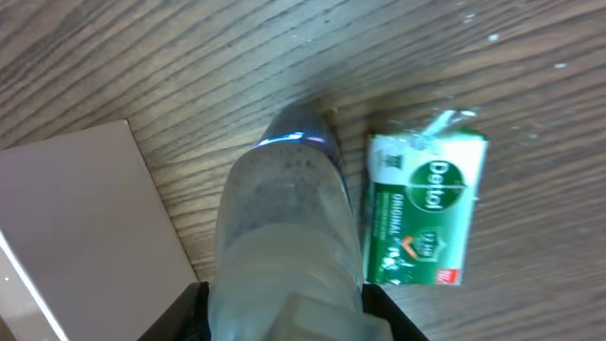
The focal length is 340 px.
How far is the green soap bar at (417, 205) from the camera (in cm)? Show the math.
True size: about 5.2 cm
Edges: (370, 203), (473, 208)
Apparent size = sqrt((473 - 370)^2 + (208 - 203)^2) = 103 px
Depth = focal length * true size / apparent size = 340 * 5.2 / 103 = 17.2 cm
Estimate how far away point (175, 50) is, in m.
0.196
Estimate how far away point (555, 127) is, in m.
0.182
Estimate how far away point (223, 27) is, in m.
0.189
